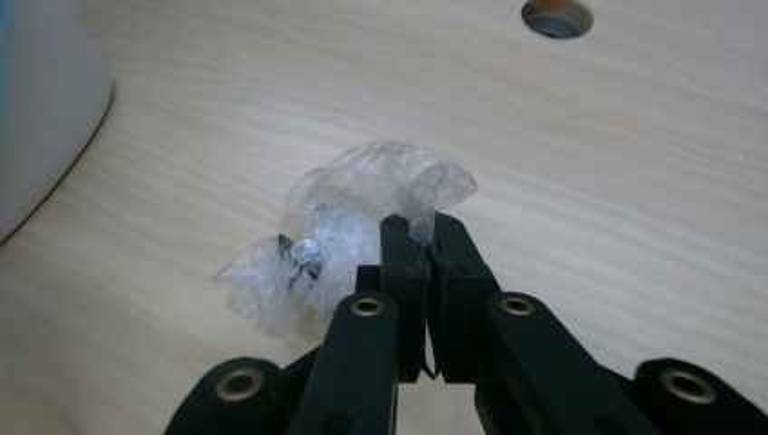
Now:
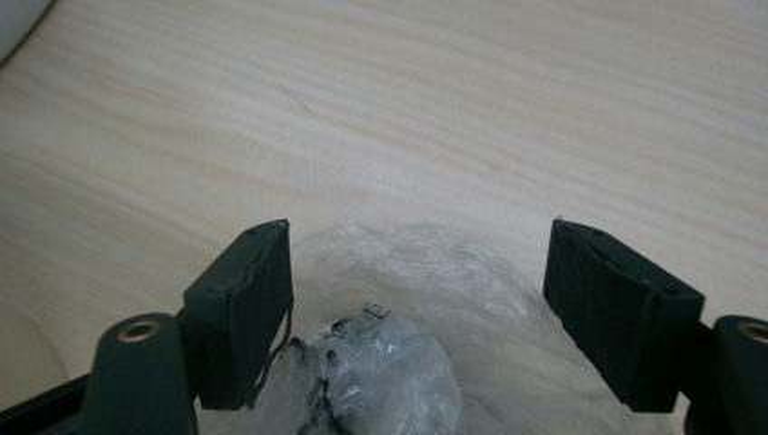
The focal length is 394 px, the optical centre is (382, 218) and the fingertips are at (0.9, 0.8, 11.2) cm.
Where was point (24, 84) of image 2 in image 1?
[70, 202]
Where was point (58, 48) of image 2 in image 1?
[98, 169]
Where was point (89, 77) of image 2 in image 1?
[119, 195]
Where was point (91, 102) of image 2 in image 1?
[119, 217]
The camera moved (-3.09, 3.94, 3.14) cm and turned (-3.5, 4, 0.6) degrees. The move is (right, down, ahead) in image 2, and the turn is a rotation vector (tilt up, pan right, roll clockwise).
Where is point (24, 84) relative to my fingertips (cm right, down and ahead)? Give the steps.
Same point in image 1: (70, 202)
Lens distortion: small
Without the rotation = (70, 202) rotated by (3.5, -4, -0.6) degrees = (21, 180)
Disparity in y = 180 - 84 = 96 px
Pixels from centre = 180 - 218 = -38 px
Depth = (focal length * move down - pixels from centre * move ahead) / disparity = (394 * 3.94 - (-38) * 3.14) / 96 = (1552.36 - (-119.32)) / 96 = 1671.68 / 96 = 17.4 cm
Right of the camera = (x - centre x) * depth / focal length = (24 - 382) * 17.4 / 394 = -15.8 cm
Down from the camera = (y - centre y) * depth / focal length = (84 - 218) * 17.4 / 394 = -5.9 cm
Offset = (right, down, depth) - fingertips = (-15.8, -5.9, 17.4) - (0.9, 0.8, 11.2) = (-16.7, -6.7, 6.2) cm
Between the fingers? no
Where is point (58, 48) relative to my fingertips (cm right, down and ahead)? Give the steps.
Same point in image 1: (98, 169)
Lens distortion: small
Without the rotation = (98, 169) rotated by (3.5, -4, -0.6) degrees = (50, 144)
Disparity in y = 144 - 48 = 96 px
Pixels from centre = 144 - 218 = -74 px
Depth = (focal length * move down - pixels from centre * move ahead) / disparity = (394 * 3.94 - (-74) * 3.14) / 96 = (1552.36 - (-232.36)) / 96 = 1784.72 / 96 = 18.6 cm
Right of the camera = (x - centre x) * depth / focal length = (58 - 382) * 18.6 / 394 = -15.3 cm
Down from the camera = (y - centre y) * depth / focal length = (48 - 218) * 18.6 / 394 = -8.0 cm
Offset = (right, down, depth) - fingertips = (-15.3, -8.0, 18.6) - (0.9, 0.8, 11.2) = (-16.2, -8.8, 7.4) cm
Between the fingers? no
